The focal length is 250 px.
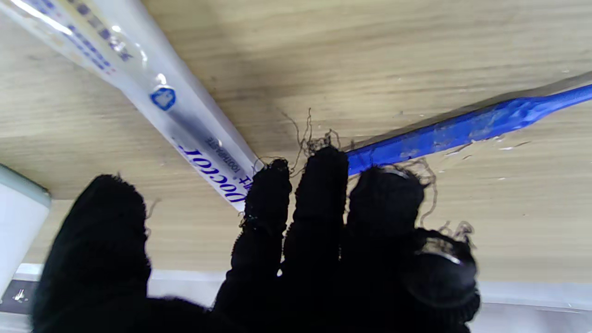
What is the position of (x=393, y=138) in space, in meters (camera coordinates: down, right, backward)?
(-0.021, 0.058, -0.141)

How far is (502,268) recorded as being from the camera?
35.4 cm

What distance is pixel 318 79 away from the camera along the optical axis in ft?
0.378

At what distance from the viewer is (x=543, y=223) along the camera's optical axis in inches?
8.90

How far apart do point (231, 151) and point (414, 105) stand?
0.307 ft

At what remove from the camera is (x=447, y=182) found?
18.0cm

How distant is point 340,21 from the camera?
0.308 ft

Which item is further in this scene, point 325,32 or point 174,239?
point 174,239

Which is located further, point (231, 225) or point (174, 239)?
point (174, 239)

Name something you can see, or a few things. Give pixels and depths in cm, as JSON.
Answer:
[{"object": "tube", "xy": [184, 120], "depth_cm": 11.1}, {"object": "blue toothbrush", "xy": [463, 127], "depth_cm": 12.4}]

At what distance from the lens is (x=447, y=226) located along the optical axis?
246 mm

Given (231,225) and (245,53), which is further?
(231,225)

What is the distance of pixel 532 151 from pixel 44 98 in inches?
10.94

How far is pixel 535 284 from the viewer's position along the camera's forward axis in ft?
1.376

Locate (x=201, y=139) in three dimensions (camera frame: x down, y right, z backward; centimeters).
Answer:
(-1.7, -4.1, -11.8)

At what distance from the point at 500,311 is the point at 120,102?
2.025 feet

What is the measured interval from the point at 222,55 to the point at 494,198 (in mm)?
217

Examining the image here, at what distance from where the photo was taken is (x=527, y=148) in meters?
0.143
